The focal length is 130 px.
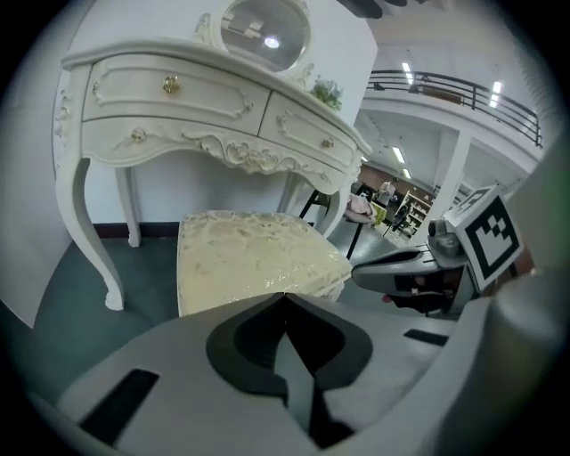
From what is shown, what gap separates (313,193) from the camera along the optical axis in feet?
2.750

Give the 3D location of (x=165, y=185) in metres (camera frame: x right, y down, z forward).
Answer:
(-0.596, -0.219, 0.531)

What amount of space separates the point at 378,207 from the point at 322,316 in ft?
12.084

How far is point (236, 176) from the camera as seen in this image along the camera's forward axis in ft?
2.349

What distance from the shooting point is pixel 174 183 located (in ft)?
1.809

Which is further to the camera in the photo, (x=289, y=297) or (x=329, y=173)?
(x=329, y=173)

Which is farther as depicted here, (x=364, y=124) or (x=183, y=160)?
(x=364, y=124)

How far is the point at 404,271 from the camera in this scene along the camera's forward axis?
10.5 centimetres

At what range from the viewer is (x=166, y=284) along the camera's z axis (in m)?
0.488

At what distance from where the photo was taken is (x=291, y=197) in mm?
895

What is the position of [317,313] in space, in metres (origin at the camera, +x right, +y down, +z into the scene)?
(0.020, 0.050, 0.071)

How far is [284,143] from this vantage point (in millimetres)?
322

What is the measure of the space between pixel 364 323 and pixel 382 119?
166.24 inches

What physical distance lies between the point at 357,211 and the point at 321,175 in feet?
1.353

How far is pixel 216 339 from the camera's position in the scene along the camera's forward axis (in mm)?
45

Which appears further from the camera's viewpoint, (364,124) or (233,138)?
(364,124)

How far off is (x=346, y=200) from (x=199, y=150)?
59.0cm

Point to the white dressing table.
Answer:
(178, 106)
